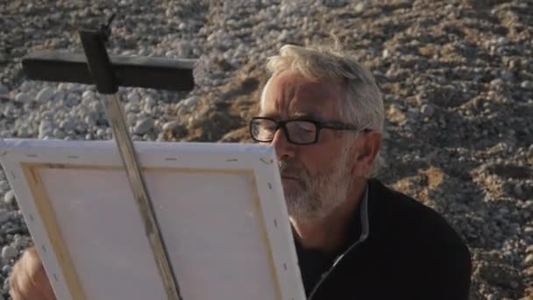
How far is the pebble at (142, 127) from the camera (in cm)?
545.7
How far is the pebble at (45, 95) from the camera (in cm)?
582.4
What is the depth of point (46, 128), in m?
5.51
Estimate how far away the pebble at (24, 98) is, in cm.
583.2
